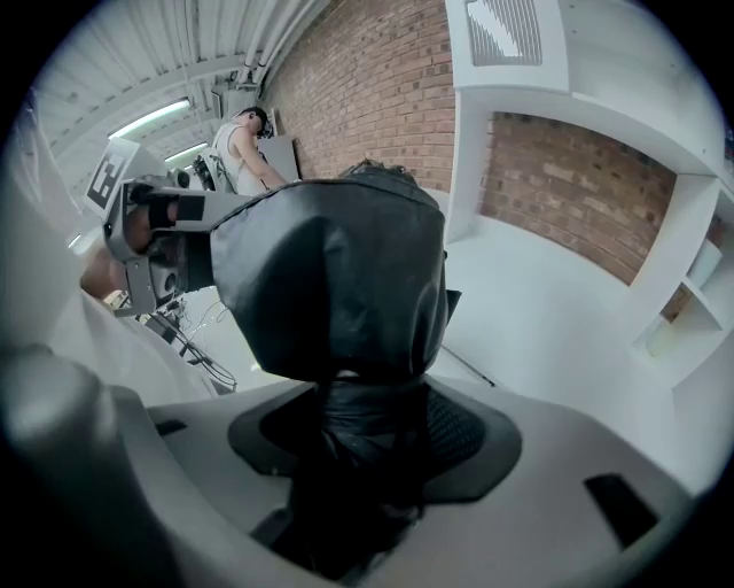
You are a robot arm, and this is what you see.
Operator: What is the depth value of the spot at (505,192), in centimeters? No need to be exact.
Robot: 56 centimeters
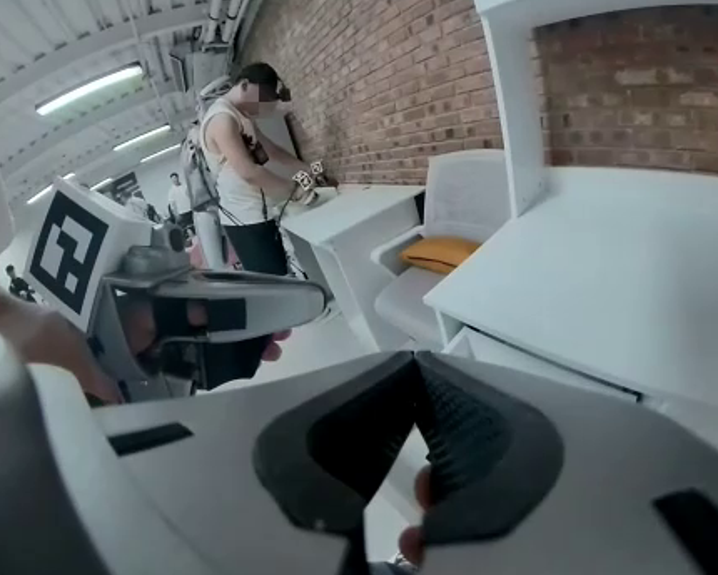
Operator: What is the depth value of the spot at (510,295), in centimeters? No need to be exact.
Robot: 37 centimeters
